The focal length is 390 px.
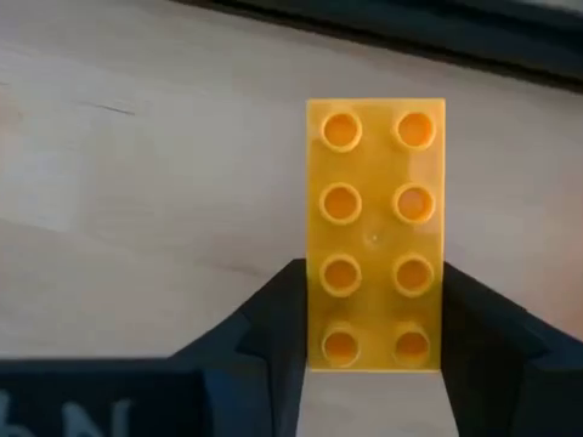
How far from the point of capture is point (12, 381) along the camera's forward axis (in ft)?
0.12

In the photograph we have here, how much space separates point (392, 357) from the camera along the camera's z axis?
8.9 cm

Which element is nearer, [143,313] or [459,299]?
[459,299]

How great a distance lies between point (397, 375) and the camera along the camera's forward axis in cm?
16.0

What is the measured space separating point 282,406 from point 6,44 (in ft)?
0.61

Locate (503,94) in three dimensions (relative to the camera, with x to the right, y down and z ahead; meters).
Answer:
(0.086, -0.051, 0.152)

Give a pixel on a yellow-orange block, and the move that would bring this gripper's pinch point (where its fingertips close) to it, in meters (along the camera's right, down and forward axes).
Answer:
[374, 231], offset (-0.001, -0.015, -0.018)

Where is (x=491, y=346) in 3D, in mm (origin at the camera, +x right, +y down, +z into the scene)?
(34, 22, 64)

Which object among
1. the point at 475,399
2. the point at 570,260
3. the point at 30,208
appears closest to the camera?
the point at 475,399

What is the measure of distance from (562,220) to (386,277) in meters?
0.11

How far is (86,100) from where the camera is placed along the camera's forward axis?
168mm

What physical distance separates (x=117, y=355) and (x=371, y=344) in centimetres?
12.5

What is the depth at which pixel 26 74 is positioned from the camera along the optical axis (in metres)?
0.17

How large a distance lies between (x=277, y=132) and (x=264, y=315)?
0.10 metres

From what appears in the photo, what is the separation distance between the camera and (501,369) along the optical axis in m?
0.06

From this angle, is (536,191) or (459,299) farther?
(536,191)

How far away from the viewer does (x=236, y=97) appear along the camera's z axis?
6.39 inches

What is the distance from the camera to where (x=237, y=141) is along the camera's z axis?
0.16 metres
